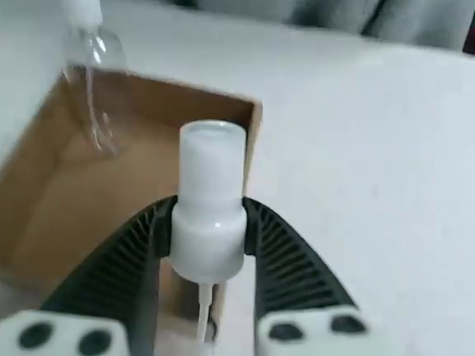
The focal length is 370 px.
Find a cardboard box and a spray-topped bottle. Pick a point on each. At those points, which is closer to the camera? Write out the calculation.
Cardboard box: at (58, 197), depth ~ 28.9 cm
Spray-topped bottle: at (93, 49), depth ~ 24.5 cm
Depths: 24.5 < 28.9
Closer: spray-topped bottle
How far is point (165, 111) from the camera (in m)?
0.325
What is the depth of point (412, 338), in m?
0.258
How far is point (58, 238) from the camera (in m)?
0.270
